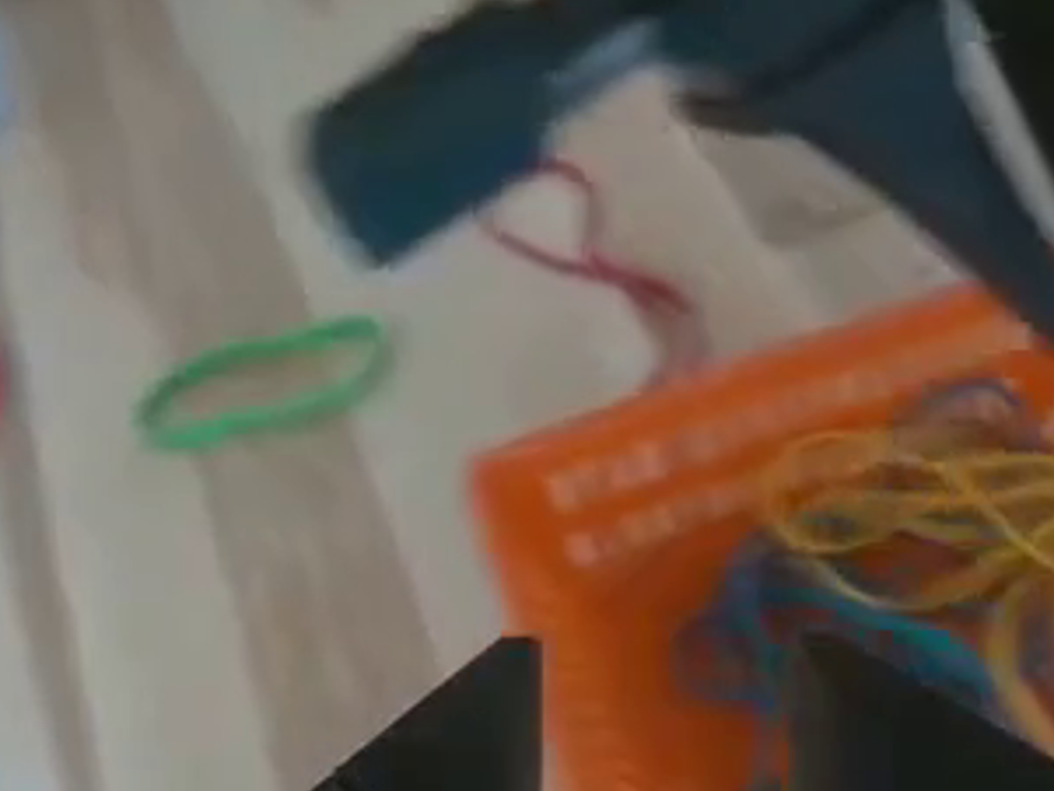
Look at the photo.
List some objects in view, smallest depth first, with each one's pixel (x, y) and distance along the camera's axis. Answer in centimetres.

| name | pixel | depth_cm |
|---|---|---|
| red rubber band | [670, 316] | 32.8 |
| green rubber band | [309, 407] | 33.0 |

